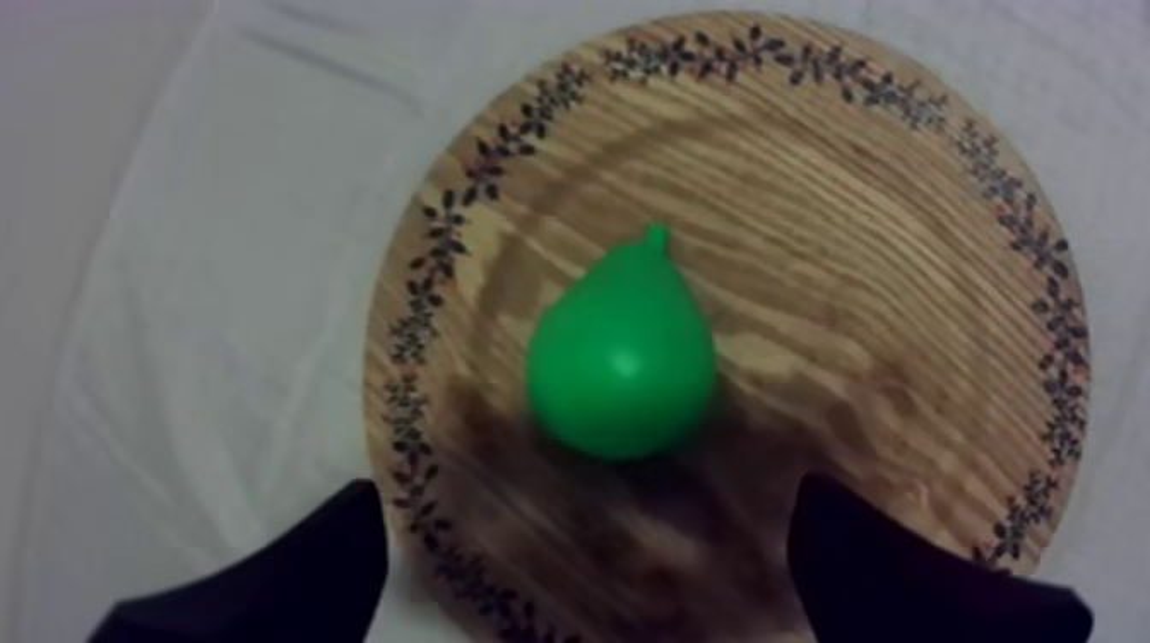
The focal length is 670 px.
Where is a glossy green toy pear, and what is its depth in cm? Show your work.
Pixel: (620, 356)
Endpoints: (582, 277), (656, 452)
Size in the image = √((656 − 582)² + (452 − 277)²) = 190 px
Physical size ≈ 7.3 cm
Depth = focal length × physical size ÷ size in the image = 670 × 7.3 ÷ 190 = 25.7 cm
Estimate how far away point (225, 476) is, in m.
0.343
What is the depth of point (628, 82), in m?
0.292
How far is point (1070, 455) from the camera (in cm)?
23.2
